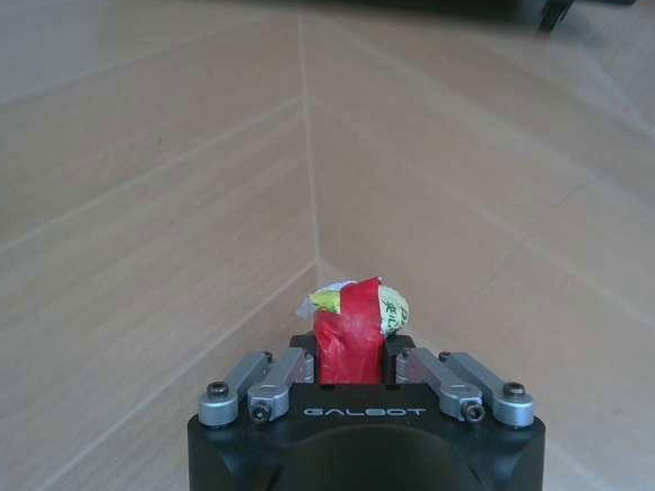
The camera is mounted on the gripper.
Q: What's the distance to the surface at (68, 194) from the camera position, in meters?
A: Around 0.302m.
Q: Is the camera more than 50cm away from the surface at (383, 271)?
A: No
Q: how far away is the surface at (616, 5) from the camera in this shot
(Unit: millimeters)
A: The surface at (616, 5) sits about 574mm away.
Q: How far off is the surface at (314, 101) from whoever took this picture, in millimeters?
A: Roughly 421mm.
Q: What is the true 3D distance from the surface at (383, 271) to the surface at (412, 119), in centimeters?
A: About 19.3cm.
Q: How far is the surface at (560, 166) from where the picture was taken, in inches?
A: I'd estimate 16.6in.
